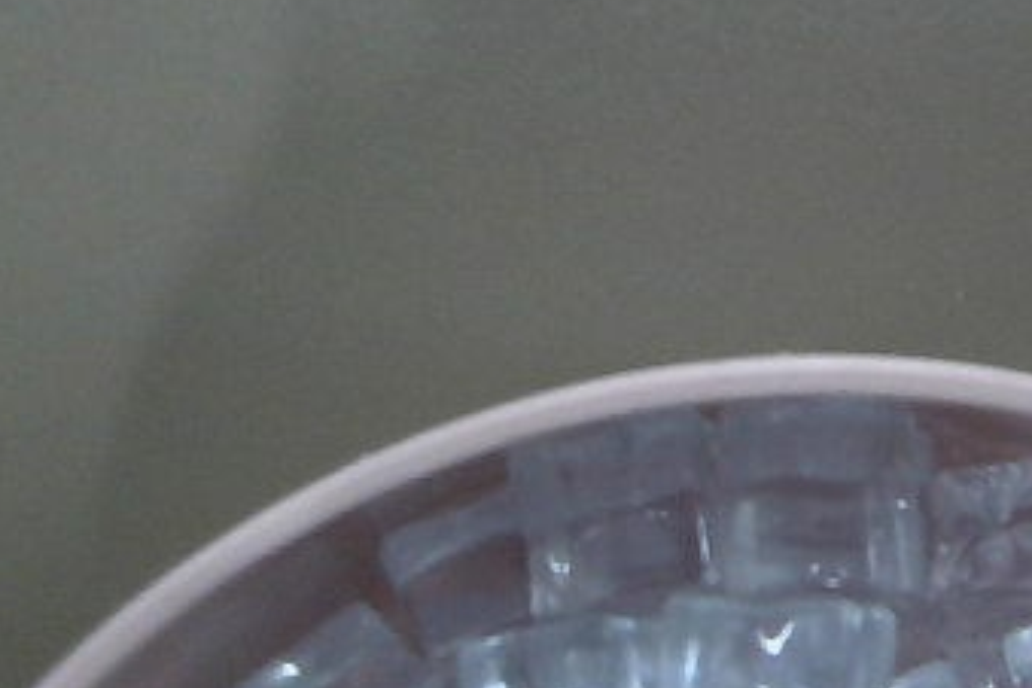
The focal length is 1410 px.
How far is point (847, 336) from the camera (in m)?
0.23
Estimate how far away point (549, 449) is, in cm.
17.2
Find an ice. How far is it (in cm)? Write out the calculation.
Position in the image: (610, 491)
Opposite edges: (527, 535), (697, 504)
Apparent span = sqrt((697 - 527)**2 + (535 - 504)**2) = 173 px
Actual span ~ 2.2 cm
Distance from the camera = focal length * actual span / apparent span = 1410 * 2.2 / 173 = 17.9 cm
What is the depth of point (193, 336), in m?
0.23
